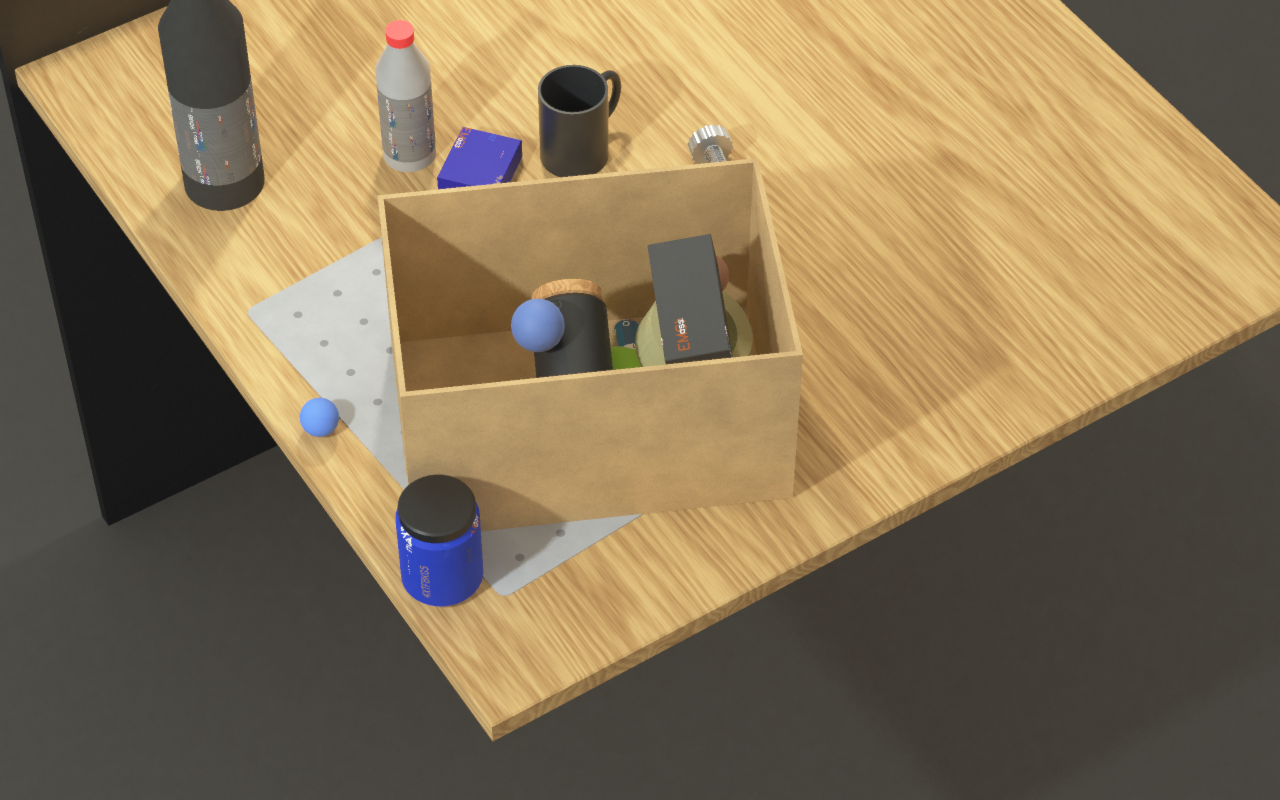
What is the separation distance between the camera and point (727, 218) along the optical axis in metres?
2.99

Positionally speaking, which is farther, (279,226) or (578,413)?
(279,226)

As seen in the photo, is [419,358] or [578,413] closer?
[578,413]

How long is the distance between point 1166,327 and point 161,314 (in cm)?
133.8

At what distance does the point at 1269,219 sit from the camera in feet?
10.46

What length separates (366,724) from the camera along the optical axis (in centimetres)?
378.1

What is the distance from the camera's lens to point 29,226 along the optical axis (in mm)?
4333

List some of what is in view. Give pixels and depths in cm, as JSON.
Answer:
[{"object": "jar", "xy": [439, 540], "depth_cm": 277.2}]

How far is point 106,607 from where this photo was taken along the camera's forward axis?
3896mm

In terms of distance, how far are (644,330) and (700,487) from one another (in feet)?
0.55

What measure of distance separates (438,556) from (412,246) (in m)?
0.35

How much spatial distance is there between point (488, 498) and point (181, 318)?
102.6 cm

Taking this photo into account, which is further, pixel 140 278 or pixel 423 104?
pixel 140 278

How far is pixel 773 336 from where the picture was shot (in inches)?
114.93

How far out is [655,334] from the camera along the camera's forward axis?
9.553 feet

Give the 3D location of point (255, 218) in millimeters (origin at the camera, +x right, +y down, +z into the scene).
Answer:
(-416, -196, 3185)

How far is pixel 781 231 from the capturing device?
317.5 cm

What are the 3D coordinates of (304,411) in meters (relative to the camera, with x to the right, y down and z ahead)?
(-0.338, 0.012, 2.970)
